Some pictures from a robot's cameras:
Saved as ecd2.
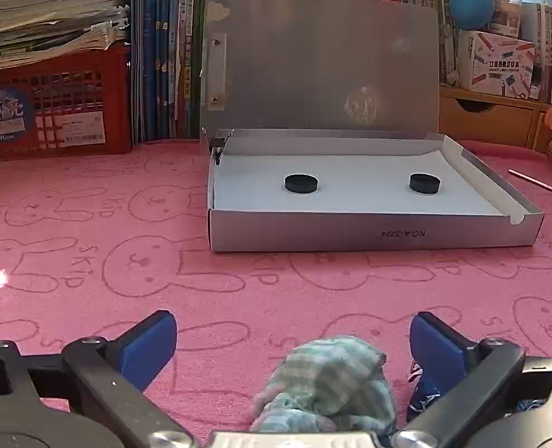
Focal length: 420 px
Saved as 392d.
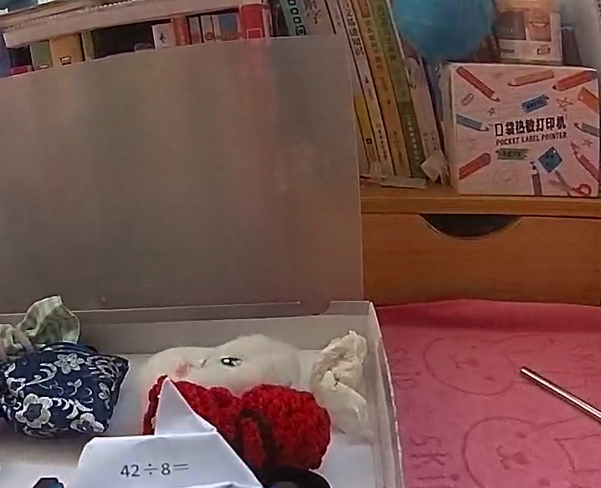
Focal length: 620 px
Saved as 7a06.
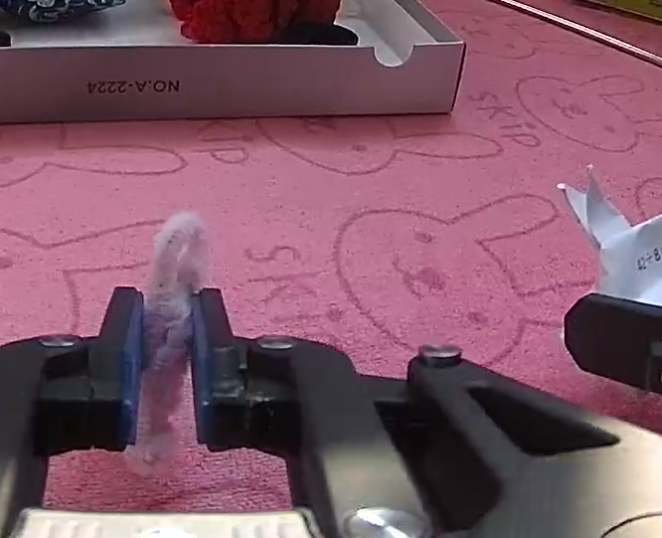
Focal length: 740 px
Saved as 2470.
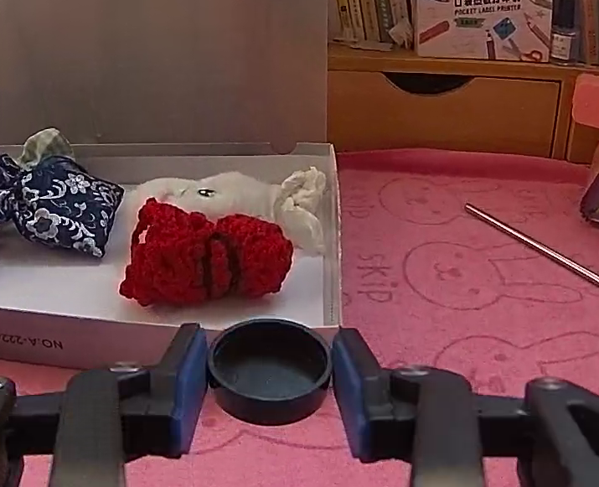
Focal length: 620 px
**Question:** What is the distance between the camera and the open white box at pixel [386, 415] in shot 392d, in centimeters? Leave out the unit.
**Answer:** 29.7

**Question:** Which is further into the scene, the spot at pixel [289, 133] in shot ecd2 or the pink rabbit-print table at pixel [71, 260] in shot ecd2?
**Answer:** spot at pixel [289, 133] in shot ecd2

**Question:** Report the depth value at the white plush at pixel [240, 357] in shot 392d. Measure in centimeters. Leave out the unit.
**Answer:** 32.6

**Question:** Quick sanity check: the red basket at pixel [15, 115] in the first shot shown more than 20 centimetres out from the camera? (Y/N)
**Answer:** Y

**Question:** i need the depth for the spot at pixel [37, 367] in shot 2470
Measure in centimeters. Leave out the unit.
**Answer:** 28.2

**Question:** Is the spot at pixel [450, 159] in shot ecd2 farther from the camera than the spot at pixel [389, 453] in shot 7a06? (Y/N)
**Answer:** Y

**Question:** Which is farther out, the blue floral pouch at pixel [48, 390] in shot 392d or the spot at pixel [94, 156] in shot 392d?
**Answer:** spot at pixel [94, 156] in shot 392d

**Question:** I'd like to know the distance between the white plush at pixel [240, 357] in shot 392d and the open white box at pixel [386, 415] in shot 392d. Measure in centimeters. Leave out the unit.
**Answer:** 8.4

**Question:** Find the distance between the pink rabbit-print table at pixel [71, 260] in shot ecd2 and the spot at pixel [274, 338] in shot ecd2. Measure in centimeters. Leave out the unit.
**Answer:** 17.3

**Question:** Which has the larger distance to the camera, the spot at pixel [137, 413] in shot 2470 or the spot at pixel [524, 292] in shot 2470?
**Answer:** spot at pixel [524, 292] in shot 2470

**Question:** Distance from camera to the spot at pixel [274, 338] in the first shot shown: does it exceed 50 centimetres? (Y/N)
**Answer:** N

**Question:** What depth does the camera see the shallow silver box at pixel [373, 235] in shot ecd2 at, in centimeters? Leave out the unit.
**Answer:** 31.7

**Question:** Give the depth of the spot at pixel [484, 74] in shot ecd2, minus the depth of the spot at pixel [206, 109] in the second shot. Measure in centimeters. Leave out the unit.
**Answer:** 12.1

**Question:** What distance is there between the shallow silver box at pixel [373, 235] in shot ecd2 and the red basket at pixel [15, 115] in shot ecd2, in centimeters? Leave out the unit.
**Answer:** 48.4

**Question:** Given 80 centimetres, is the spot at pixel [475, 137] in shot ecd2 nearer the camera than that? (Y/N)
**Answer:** Y

